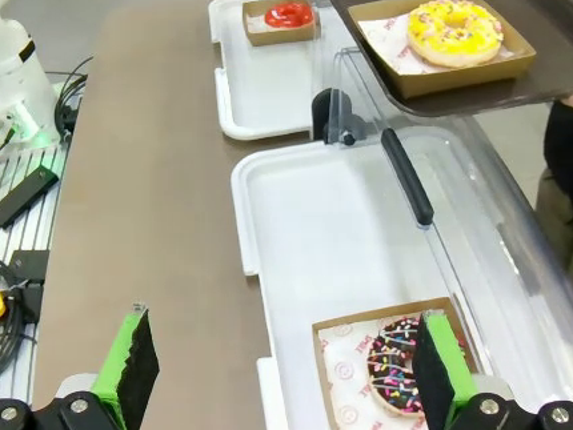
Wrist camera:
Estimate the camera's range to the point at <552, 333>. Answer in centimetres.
29.6

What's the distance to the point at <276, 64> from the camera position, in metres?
0.779

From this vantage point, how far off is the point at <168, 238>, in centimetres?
57.7

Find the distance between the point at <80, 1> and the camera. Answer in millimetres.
2971

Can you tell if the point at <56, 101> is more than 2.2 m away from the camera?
no

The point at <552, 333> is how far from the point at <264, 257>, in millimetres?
324

